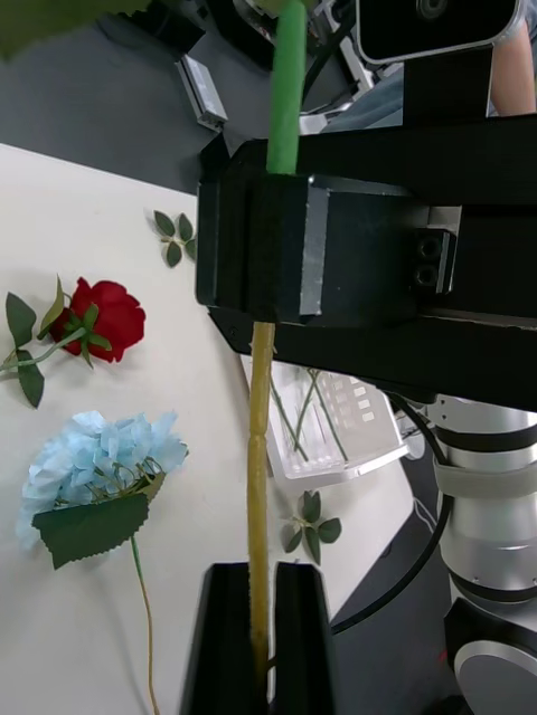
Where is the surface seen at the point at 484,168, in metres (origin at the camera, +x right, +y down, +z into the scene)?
(0.051, -0.044, 0.101)

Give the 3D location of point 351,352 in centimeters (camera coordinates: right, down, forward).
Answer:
(2.4, -0.2, 12.6)

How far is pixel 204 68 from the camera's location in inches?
98.78

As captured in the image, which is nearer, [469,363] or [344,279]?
[344,279]

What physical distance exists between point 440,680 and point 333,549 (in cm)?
216.8

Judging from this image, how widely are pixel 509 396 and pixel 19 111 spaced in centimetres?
189.7

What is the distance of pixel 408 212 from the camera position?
0.320 ft

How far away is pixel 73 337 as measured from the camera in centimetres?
46.1

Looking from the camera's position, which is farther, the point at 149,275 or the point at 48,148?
the point at 48,148

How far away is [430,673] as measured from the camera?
2189 mm

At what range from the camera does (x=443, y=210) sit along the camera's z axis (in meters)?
0.107

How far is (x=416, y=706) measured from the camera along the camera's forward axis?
6.573 feet

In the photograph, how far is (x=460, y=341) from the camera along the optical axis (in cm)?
10.8

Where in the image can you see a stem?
(257, 447)

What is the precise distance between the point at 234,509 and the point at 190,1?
9.495 ft

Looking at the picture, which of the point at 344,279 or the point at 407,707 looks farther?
the point at 407,707

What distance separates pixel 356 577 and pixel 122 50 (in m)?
2.469

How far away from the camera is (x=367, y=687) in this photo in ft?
5.932
